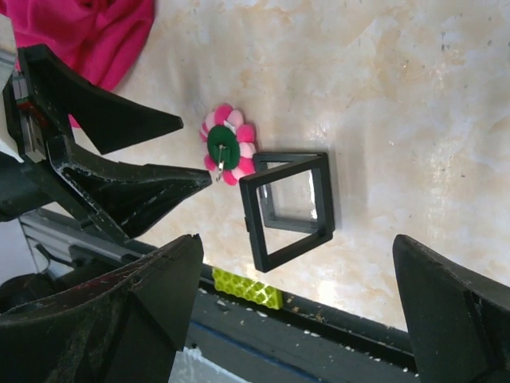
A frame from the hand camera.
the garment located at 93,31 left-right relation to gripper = left
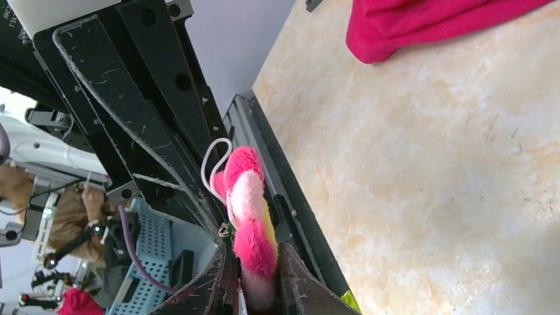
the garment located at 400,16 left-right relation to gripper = right
